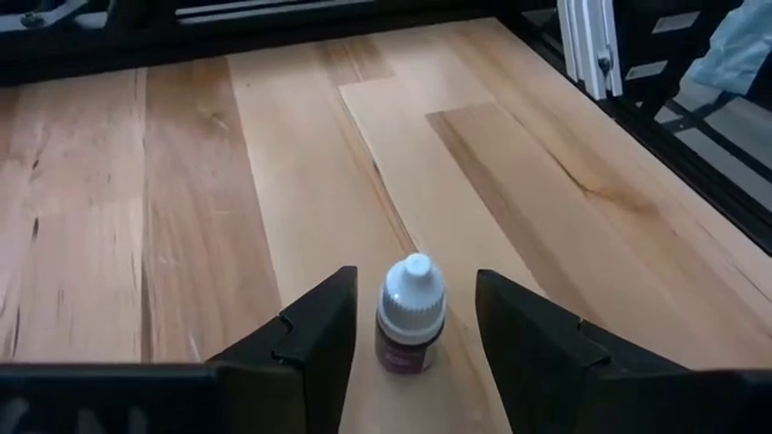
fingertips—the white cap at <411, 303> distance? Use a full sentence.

From the fingertips, the distance to the white cap at <411, 303> comes to 1.6 centimetres.

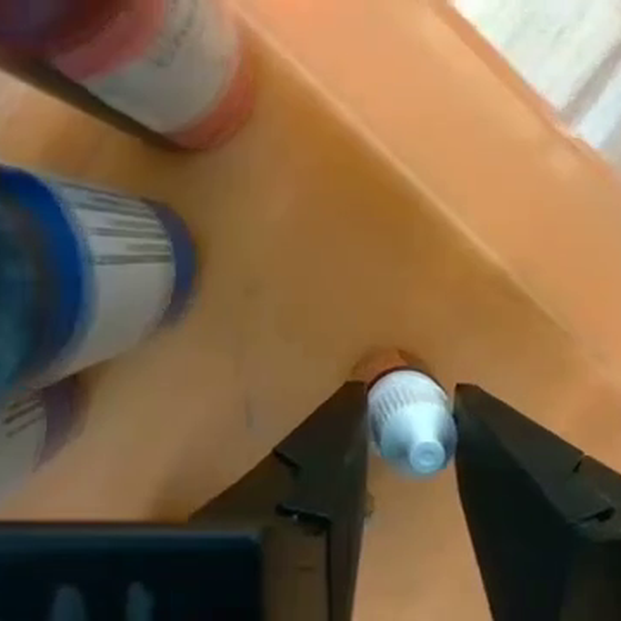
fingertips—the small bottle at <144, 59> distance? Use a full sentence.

From the fingertips, the distance to the small bottle at <144, 59> comes to 7.7 centimetres.

